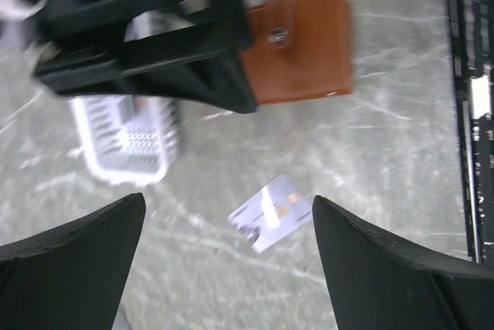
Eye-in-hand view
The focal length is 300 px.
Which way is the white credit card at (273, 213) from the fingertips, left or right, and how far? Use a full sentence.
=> The left/right displacement of the white credit card at (273, 213) relative to the tool tip is 4 cm right.
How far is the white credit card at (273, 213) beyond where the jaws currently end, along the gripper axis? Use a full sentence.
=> Projected onto the approach axis, the distance from the fingertips to the white credit card at (273, 213) comes to 8 cm.
